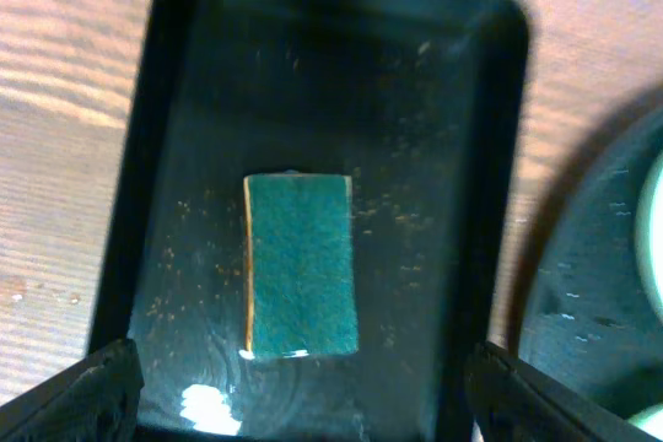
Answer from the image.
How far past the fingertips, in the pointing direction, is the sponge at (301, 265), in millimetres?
97
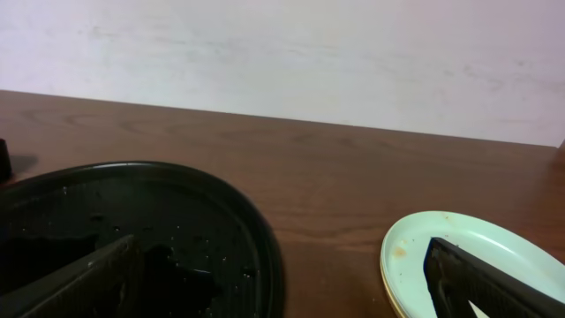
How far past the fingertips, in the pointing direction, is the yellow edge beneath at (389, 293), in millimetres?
108
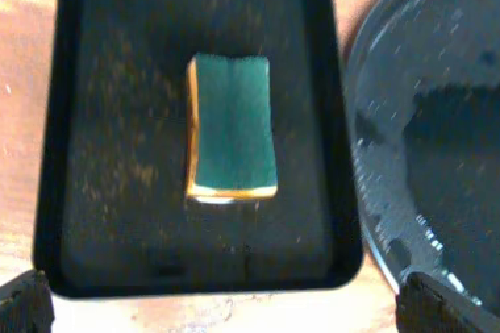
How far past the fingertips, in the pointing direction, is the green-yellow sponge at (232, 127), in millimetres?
177
